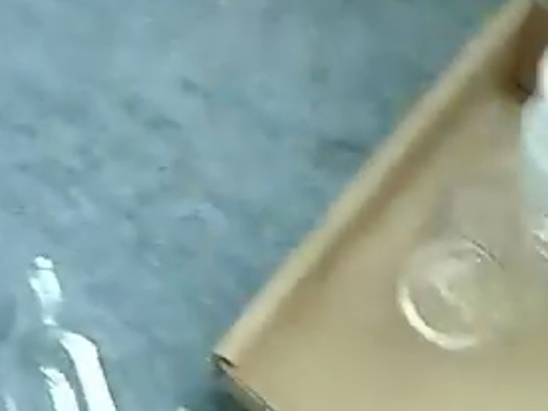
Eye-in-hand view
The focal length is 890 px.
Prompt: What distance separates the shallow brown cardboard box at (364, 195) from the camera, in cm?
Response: 25.7 centimeters.

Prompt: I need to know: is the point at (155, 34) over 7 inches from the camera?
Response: Yes.

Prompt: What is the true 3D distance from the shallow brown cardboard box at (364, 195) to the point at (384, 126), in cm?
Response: 5.9 centimeters.

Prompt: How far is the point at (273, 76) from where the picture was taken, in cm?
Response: 31.4 centimeters.

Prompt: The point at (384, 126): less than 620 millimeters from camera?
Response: Yes.

